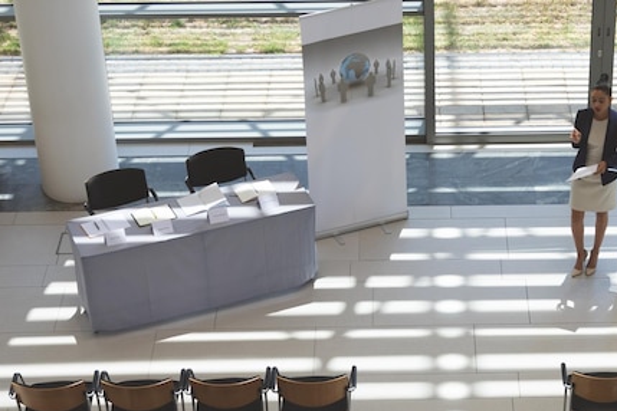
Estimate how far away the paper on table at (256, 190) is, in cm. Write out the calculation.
Edge pixels: (236, 195), (271, 182)
True size ≈ 30.8 cm
Apparent size = √((271 - 236)² + (195 - 182)²) = 37 px
Focal length ≈ 1360 px
Distance = focal length × true size / apparent size = 1360 × 30.8 / 37 = 1132.1 cm
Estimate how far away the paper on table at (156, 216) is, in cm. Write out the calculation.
Edge pixels: (133, 219), (172, 209)
True size ≈ 31.2 cm
Apparent size = √((172 - 133)² + (219 - 209)²) = 40 px
Distance = focal length × true size / apparent size = 1360 × 31.2 / 40 = 1060.8 cm
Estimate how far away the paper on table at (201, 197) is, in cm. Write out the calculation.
Edge pixels: (179, 206), (224, 193)
True size ≈ 36.9 cm
Apparent size = √((224 - 179)² + (206 - 193)²) = 47 px
Distance = focal length × true size / apparent size = 1360 × 36.9 / 47 = 1067.7 cm
